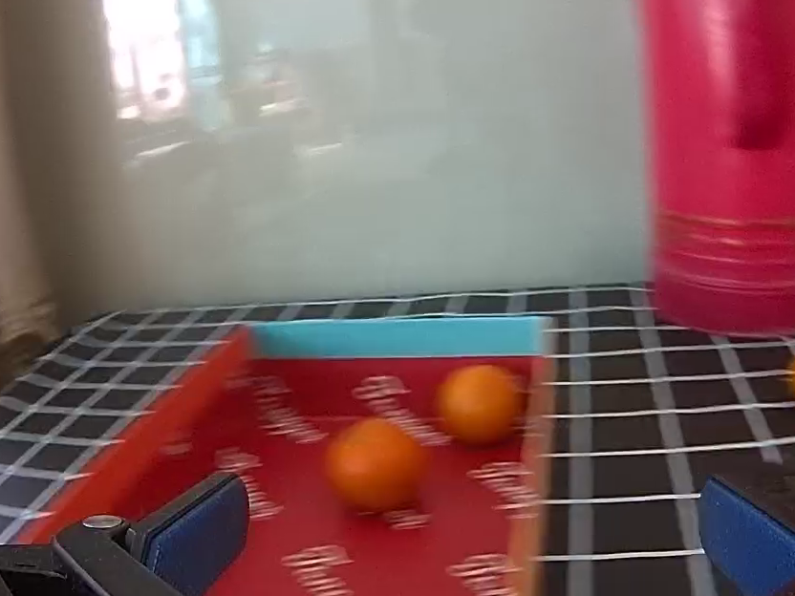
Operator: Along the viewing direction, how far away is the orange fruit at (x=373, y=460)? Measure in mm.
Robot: Approx. 293mm
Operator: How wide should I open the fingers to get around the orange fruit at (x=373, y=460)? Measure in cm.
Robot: Approx. 4.2cm
